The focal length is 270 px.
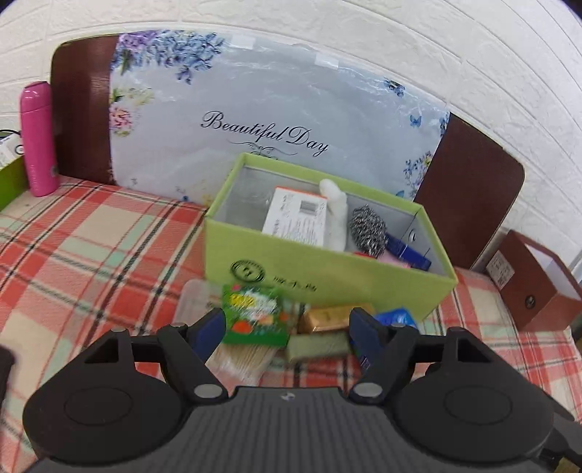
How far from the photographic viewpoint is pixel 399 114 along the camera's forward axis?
0.991 feet

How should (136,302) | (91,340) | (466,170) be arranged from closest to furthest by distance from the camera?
(91,340) < (136,302) < (466,170)

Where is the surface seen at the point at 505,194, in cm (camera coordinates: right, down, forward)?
(38.2, -9.1, 35.4)

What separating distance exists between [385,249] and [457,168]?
0.195 m

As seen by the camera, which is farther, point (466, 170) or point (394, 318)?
point (466, 170)

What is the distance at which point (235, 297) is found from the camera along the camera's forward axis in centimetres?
25.2

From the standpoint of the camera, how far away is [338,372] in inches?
9.62

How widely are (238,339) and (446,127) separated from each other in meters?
0.372

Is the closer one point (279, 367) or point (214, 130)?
point (279, 367)

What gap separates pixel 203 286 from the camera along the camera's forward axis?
0.917 ft

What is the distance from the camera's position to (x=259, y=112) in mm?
314

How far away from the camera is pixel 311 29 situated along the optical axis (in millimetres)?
260

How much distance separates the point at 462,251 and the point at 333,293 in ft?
1.054

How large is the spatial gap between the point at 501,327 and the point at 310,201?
1.276ft

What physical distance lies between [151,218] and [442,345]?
360 mm

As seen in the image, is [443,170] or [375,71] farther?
[443,170]

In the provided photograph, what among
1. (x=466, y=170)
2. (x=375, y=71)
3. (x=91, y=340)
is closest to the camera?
(x=91, y=340)

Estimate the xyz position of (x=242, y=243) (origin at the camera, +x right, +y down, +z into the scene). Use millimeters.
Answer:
(-41, -3, 244)

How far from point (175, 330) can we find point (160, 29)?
378 mm

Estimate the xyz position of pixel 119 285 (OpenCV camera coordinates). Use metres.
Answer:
(-0.180, 0.042, 0.248)

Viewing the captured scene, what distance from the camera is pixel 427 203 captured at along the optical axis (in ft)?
1.255

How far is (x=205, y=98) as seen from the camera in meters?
0.301

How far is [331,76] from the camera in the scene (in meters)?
0.280
